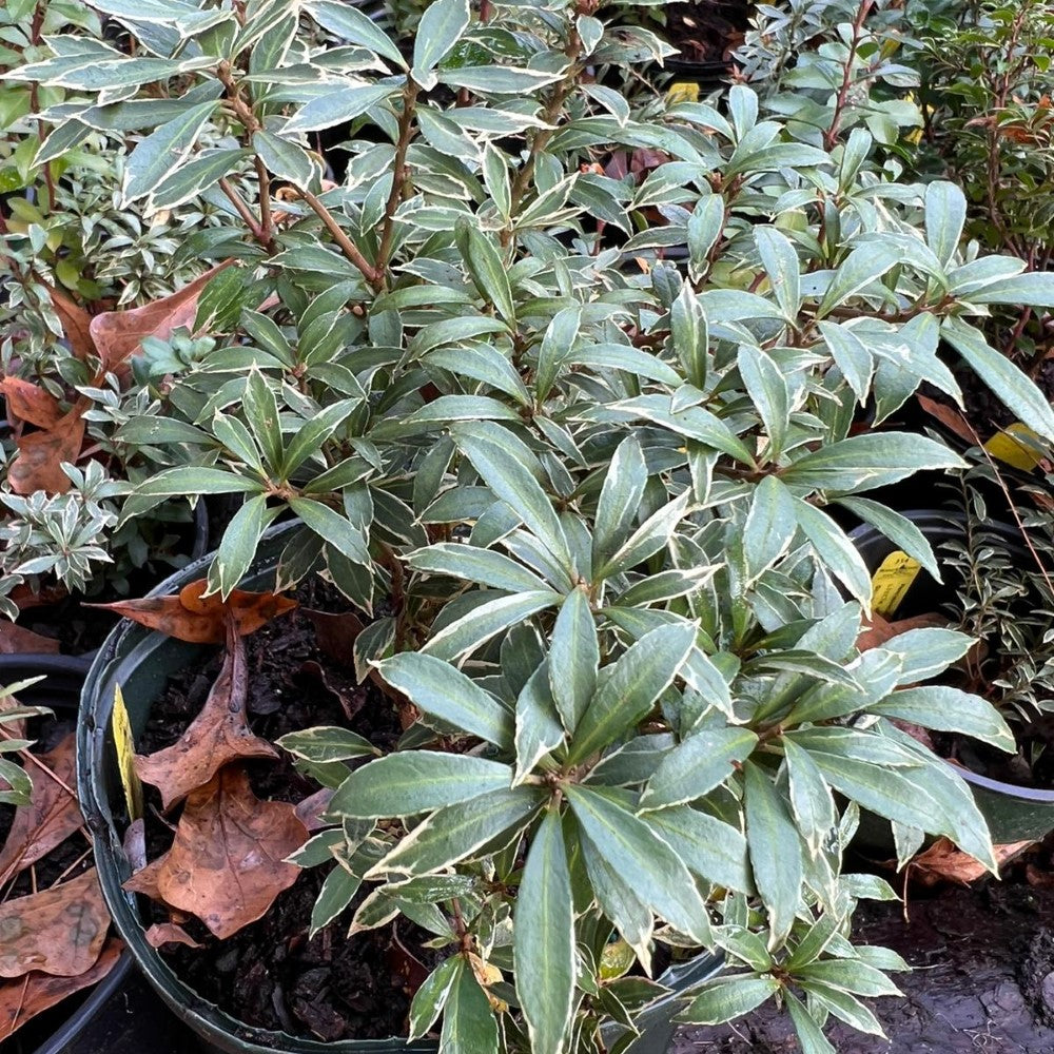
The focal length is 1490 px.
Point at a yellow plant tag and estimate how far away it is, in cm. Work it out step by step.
Position in the image: (125, 755)
Edges: (115, 685), (136, 819)
Apparent span = sqrt((136 - 115)^2 + (819 - 685)^2) = 136 px
Real span ≈ 5.1 cm
Distance from the camera = focal length * real span / apparent span = 1490 * 5.1 / 136 = 55.9 cm
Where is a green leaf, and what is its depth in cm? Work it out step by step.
Position in the image: (773, 852)
Edges: (752, 761), (785, 936)
Apparent span = sqrt((785 - 752)^2 + (936 - 761)^2) = 178 px
Real span ≈ 5.0 cm
Distance from the camera = focal length * real span / apparent span = 1490 * 5.0 / 178 = 41.9 cm
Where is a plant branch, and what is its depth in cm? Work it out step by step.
Position in the image: (397, 176)
Edges: (383, 279), (412, 79)
Apparent span = sqrt((412 - 383)^2 + (279 - 79)^2) = 202 px
Real span ≈ 6.9 cm
Distance from the camera = focal length * real span / apparent span = 1490 * 6.9 / 202 = 50.9 cm
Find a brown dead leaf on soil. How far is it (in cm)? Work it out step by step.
Position in the image: (202, 612)
Edges: (84, 606), (295, 606)
Apparent span = 295 - 84 = 211 px
Real span ≈ 8.7 cm
Distance from the camera = focal length * real span / apparent span = 1490 * 8.7 / 211 = 61.4 cm
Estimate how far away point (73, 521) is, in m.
0.63
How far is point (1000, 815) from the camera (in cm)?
65.6
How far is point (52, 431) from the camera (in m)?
0.70
